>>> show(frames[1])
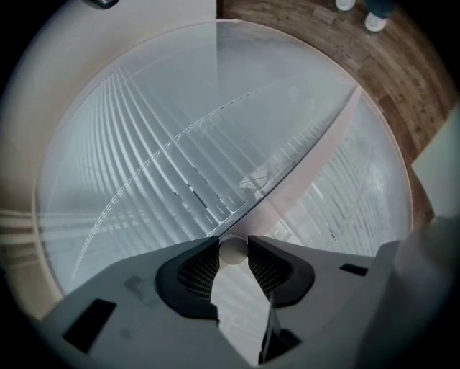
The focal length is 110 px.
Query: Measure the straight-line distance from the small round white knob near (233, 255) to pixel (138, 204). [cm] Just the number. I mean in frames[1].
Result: 15.3
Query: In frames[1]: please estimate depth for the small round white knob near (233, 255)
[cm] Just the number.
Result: 9.5
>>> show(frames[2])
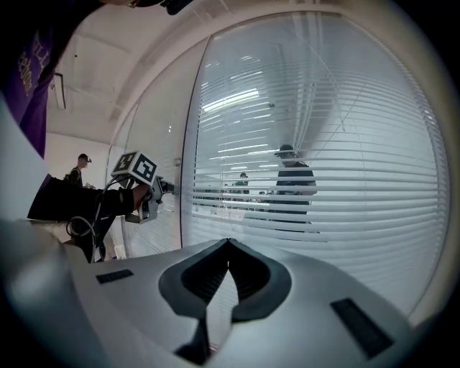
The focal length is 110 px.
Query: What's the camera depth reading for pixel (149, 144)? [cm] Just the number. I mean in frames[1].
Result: 14.9
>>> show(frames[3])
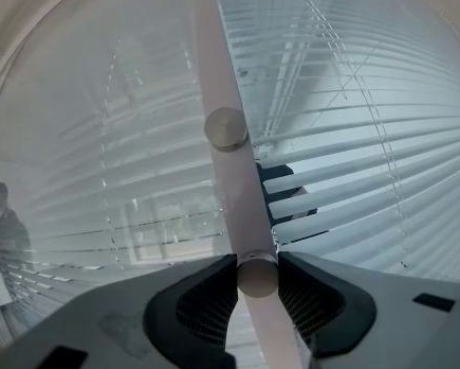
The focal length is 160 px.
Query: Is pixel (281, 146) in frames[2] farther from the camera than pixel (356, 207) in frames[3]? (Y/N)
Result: Y
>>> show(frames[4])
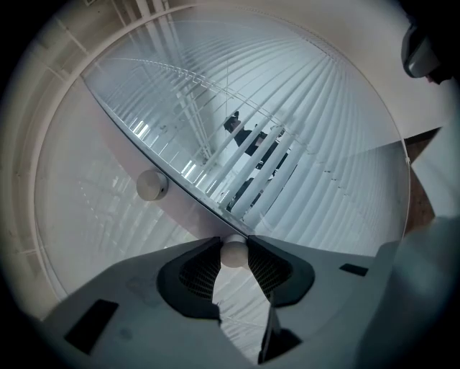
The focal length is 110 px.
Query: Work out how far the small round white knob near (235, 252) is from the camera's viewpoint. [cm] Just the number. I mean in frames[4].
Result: 9.5
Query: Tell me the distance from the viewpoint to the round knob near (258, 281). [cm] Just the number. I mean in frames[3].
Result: 9.8
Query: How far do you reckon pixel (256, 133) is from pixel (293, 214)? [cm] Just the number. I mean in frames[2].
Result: 22.2
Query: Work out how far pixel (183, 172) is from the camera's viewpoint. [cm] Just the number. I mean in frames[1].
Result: 14.5
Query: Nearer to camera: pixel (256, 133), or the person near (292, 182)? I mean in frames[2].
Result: person near (292, 182)
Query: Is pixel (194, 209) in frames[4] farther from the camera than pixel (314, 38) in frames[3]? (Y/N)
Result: N
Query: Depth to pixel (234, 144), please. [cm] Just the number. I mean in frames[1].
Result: 15.3
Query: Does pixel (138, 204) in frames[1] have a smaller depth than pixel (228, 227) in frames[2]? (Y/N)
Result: Y
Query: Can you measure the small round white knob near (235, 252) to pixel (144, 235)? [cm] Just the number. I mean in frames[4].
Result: 11.8
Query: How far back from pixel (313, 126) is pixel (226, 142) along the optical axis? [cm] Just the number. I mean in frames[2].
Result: 10.4
